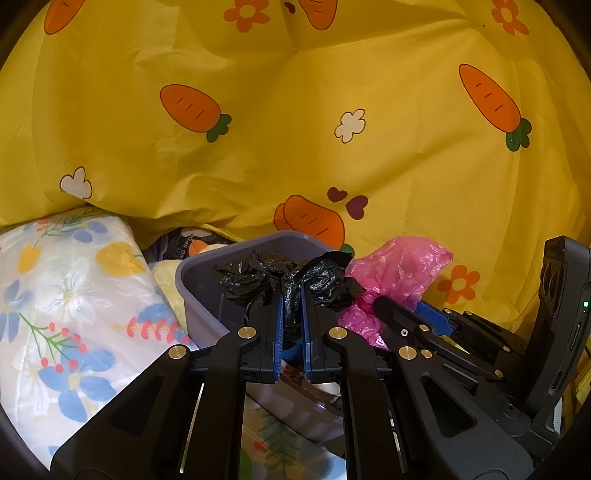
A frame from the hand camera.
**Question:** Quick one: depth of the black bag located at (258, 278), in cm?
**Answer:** 14.1 cm

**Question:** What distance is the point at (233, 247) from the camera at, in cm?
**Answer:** 26.0 cm

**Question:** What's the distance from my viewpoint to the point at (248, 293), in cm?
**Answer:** 13.7 cm

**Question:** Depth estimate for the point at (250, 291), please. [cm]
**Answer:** 13.7 cm

